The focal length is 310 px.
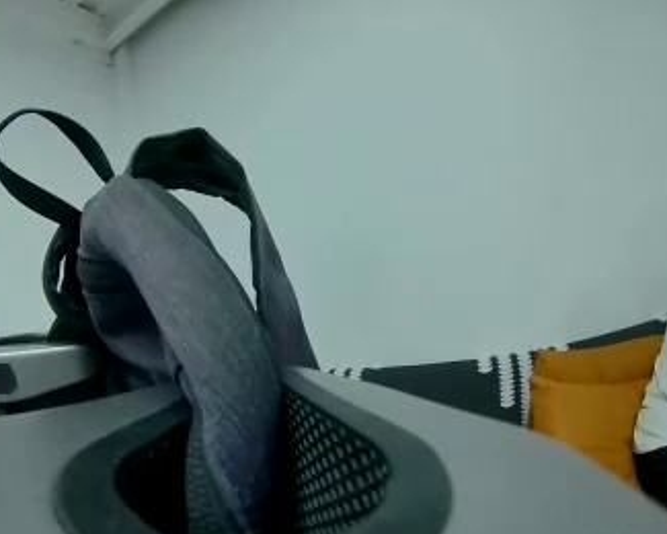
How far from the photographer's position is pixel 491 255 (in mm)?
1205

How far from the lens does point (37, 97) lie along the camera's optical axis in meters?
1.27

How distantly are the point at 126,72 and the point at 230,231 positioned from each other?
1629 millimetres

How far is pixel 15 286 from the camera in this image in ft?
3.95

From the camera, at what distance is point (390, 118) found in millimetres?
1260

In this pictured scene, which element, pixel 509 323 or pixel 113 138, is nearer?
pixel 509 323

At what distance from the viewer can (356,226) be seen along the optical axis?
1.36 meters

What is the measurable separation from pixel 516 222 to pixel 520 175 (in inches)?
7.20

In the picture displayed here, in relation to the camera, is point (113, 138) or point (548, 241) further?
point (113, 138)

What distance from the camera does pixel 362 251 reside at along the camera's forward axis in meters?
1.36

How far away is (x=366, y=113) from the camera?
128.9 cm

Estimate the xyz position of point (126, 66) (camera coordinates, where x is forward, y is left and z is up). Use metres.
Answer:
(1.717, 1.537, 1.519)

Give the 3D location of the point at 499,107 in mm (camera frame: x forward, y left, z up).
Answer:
(1125, -698, 613)

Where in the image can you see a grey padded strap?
(198, 401)

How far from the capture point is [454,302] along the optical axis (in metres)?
1.27

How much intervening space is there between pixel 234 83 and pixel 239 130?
295mm

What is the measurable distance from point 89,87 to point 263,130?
154.5 centimetres
